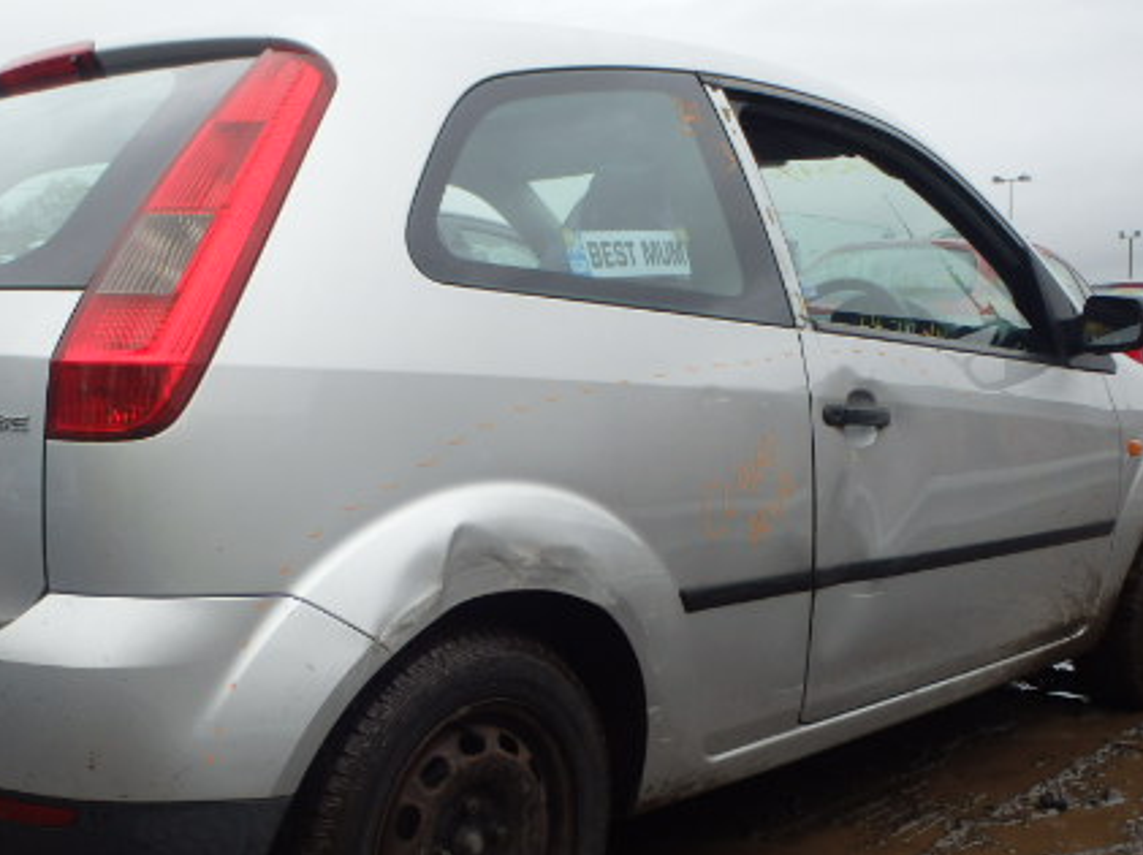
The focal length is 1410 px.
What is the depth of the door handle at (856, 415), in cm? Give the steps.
Edges: (821, 416), (891, 417)
Actual size ≈ 11.8 cm
Size in the image = √((891 - 821)² + (417 - 416)²) = 70 px
Depth = focal length × actual size / size in the image = 1410 × 11.8 / 70 = 237.7 cm
